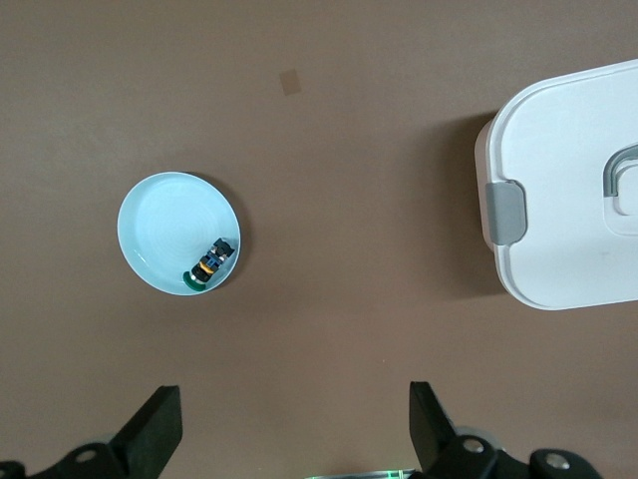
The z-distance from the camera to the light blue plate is 57.3 cm.
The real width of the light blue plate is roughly 18.5 cm.
